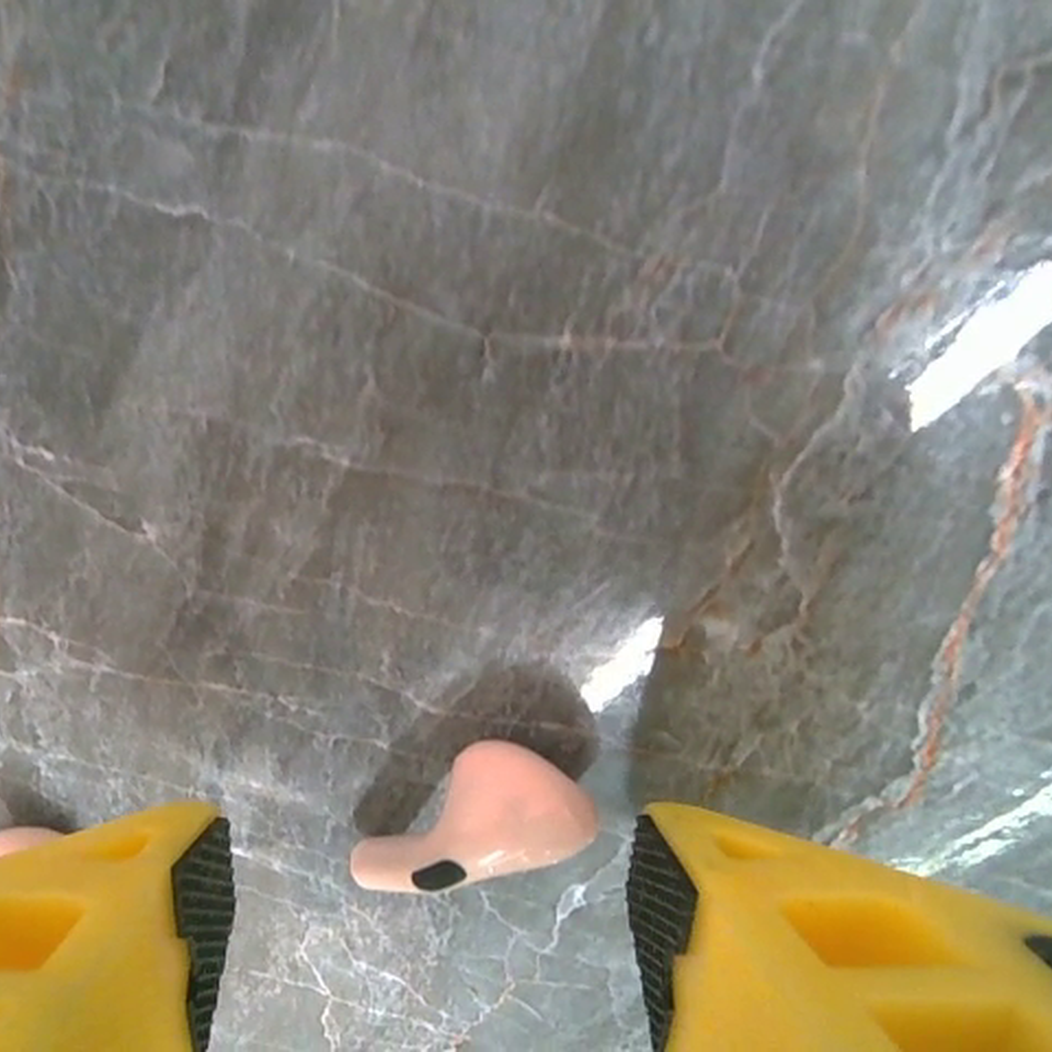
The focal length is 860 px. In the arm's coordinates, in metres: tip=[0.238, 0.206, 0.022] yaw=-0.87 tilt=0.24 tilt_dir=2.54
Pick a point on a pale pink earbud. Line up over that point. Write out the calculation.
Pale pink earbud: pixel (513, 816)
Spot straight below the gripper: (430, 841)
Gap right in the picture ~ 0.009 m
Gap up in the picture ~ 0.004 m
Picture right, in the arm's axes = (cos(yaw), sin(yaw)) = (cos(-0.87), sin(-0.87)) = (0.645, -0.764)
Picture up, in the arm's axes = (-sin(yaw), cos(yaw)) = (0.764, 0.645)
Move = gap right * picture right + gap up * picture up = 0.009 * (0.645, -0.764) + 0.004 * (0.764, 0.645) = (0.009, -0.004) m
Target = tip + move = (0.238, 0.206) + (0.009, -0.004) = (0.247, 0.202) m
Length of the move = sqrt(0.009**2 + (-0.004)**2) = 0.010 m
Lined up already (within 0.02 m)? 0.010 < 0.02, so yes
